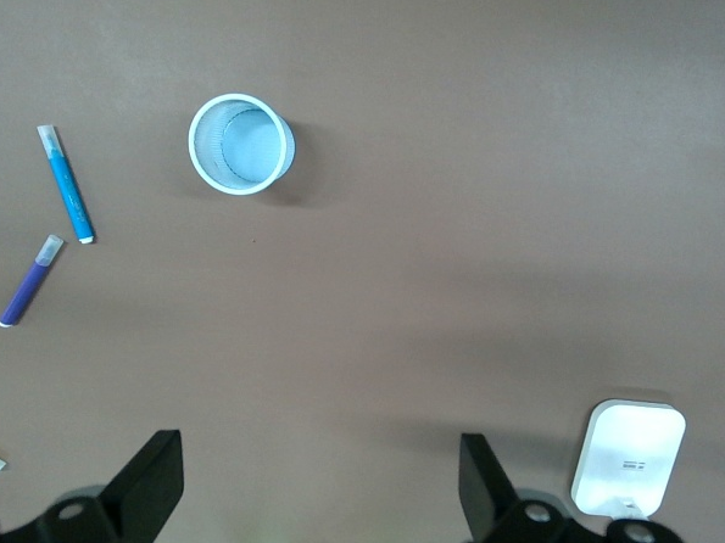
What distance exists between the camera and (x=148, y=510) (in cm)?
12.4

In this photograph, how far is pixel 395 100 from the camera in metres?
0.515

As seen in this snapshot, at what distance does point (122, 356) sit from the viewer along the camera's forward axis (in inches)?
22.83

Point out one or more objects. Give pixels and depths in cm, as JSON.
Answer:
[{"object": "white box", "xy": [630, 459], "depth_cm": 61.7}]

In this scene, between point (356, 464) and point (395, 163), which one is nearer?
point (395, 163)

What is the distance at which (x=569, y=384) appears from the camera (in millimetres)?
605

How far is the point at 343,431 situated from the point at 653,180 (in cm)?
48.4

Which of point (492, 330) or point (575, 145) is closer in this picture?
point (575, 145)

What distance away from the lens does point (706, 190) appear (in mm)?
548

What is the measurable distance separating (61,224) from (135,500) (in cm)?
52.5

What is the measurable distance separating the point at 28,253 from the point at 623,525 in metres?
0.637

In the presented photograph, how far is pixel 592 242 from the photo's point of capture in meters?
0.560

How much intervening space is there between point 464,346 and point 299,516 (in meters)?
0.330

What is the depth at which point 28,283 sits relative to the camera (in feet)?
1.786

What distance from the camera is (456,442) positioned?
622 millimetres

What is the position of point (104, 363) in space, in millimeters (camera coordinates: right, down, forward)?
(-323, 115, 582)

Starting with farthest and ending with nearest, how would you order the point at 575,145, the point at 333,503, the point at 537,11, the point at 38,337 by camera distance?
the point at 333,503 > the point at 38,337 > the point at 575,145 > the point at 537,11

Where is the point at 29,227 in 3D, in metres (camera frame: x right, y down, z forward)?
(-0.386, -0.052, 0.538)
